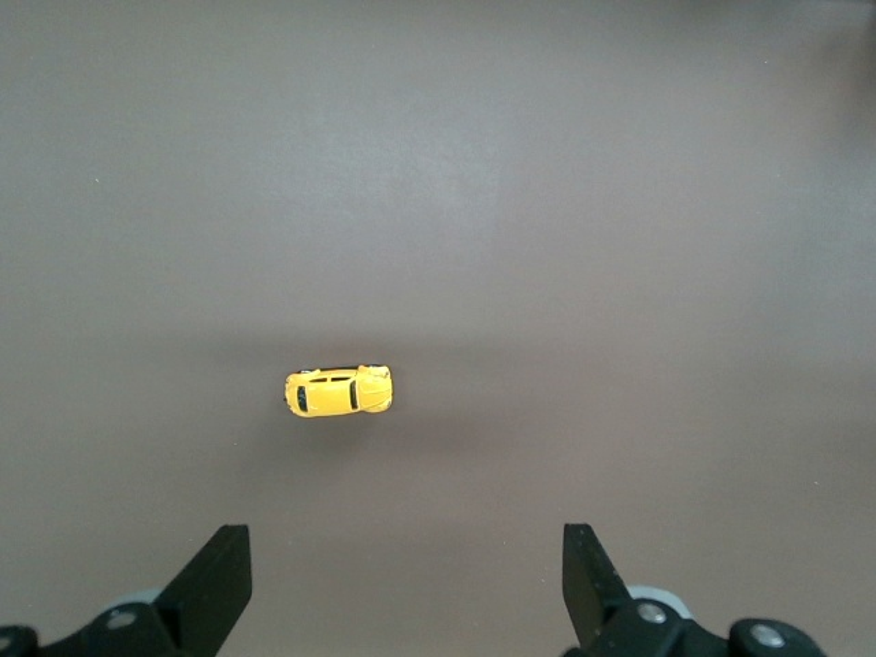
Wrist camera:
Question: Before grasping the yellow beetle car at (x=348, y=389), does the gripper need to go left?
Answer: Yes.

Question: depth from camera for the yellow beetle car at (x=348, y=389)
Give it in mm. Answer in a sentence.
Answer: The photo places the yellow beetle car at (x=348, y=389) at a depth of 515 mm.

